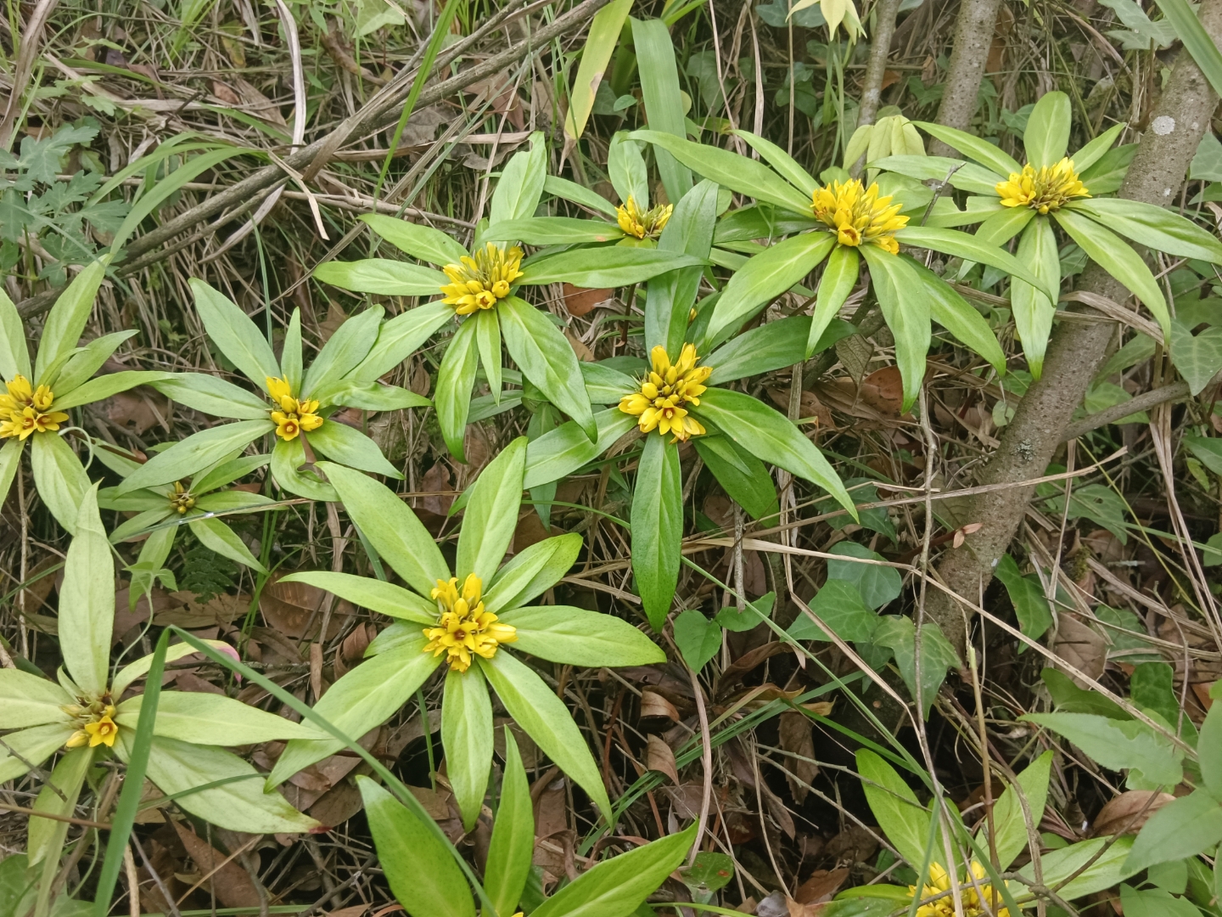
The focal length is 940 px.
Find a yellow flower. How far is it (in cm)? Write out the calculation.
Position in the image: (464, 624)
Edges: (450, 577), (469, 666)
Apparent size = sqrt((469 - 450)^2 + (666 - 577)^2) = 91 px
Actual size ≈ 4.5 cm
Depth = focal length * actual size / apparent size = 940 * 4.5 / 91 = 46.5 cm
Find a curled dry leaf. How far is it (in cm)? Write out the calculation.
Position in the image: (1129, 812)
Edges: (1090, 830), (1168, 792)
Apparent size = sqrt((1168 - 1090)^2 + (830 - 792)^2) = 87 px
Actual size ≈ 4.9 cm
Depth = focal length * actual size / apparent size = 940 * 4.9 / 87 = 52.9 cm
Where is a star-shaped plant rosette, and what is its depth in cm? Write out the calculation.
Position in the image: (689, 414)
Edges: (649, 620), (715, 188)
Apparent size = sqrt((715 - 649)^2 + (620 - 188)^2) = 437 px
Actual size ≈ 23.3 cm
Depth = focal length * actual size / apparent size = 940 * 23.3 / 437 = 50.1 cm
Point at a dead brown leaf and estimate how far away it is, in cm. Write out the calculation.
Position in the image: (800, 749)
Edges: (794, 711), (804, 801)
Apparent size = sqrt((804 - 794)^2 + (801 - 711)^2) = 91 px
Actual size ≈ 6.0 cm
Depth = focal length * actual size / apparent size = 940 * 6.0 / 91 = 62.0 cm
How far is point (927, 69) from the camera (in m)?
0.821
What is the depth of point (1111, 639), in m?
0.651
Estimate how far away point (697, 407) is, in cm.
50.1
